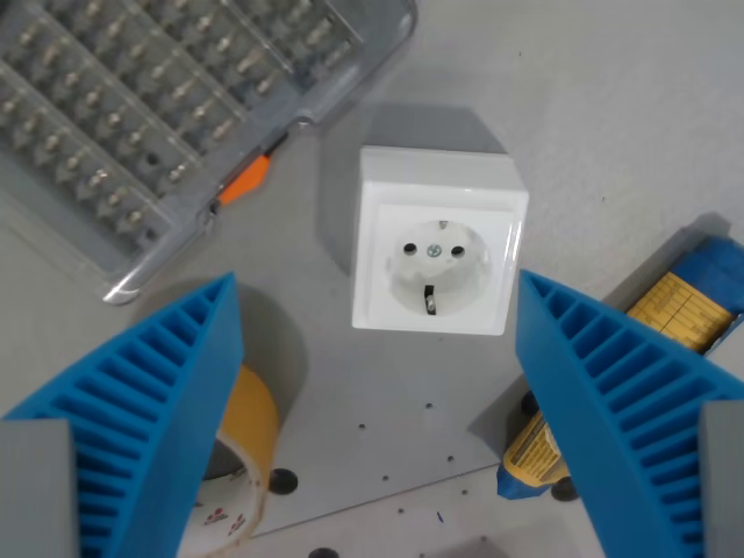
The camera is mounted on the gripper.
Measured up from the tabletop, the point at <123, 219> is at 0.016 metres.
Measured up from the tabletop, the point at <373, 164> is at 0.023 metres.
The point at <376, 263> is 0.049 metres above the tabletop.
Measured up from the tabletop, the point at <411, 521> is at 0.000 metres.
